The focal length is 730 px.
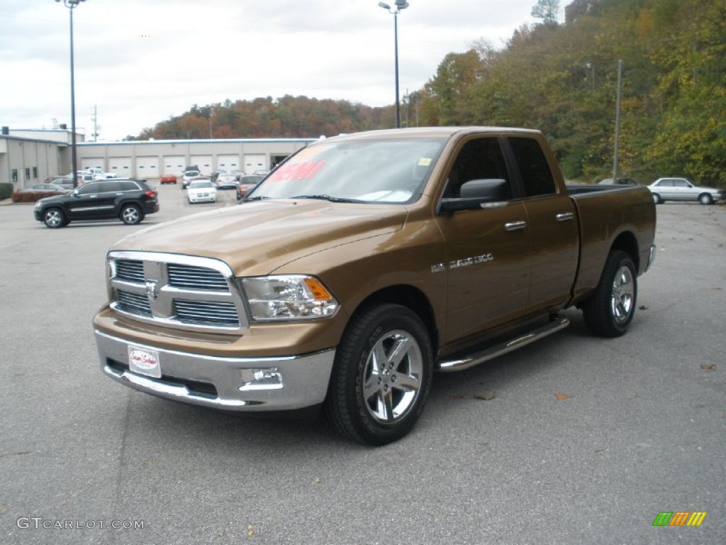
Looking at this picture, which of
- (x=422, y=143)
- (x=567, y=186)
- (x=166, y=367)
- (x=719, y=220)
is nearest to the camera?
(x=166, y=367)

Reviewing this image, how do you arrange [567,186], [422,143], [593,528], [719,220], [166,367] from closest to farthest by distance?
[593,528] < [166,367] < [422,143] < [567,186] < [719,220]

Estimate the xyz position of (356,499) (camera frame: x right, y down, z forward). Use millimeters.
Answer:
(-34, 1136, 3637)

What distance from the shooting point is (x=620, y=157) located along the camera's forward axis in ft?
196

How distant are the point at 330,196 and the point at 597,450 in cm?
242

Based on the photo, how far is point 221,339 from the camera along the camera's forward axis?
391cm

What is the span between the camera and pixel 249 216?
4.71 metres

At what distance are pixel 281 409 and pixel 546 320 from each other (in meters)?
3.40

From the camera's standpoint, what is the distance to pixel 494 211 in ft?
17.1

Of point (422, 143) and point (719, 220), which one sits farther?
point (719, 220)

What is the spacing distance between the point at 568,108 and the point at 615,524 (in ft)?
222

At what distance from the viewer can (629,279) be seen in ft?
23.3

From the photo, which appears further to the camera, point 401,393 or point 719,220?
point 719,220

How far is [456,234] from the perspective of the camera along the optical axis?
189 inches

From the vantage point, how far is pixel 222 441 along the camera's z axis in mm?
4426

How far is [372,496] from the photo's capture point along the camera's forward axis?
12.0 ft

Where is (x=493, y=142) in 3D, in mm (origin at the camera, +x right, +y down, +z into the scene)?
(1006, -1001, 5594)

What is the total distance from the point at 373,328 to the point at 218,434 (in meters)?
1.25

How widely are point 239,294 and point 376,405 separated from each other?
1076mm

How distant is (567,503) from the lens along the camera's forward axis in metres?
3.55

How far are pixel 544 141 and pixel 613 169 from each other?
50046 mm

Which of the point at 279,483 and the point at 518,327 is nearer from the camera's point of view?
the point at 279,483

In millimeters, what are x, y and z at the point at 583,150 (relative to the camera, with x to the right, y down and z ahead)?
(19638, -10910, 64875)
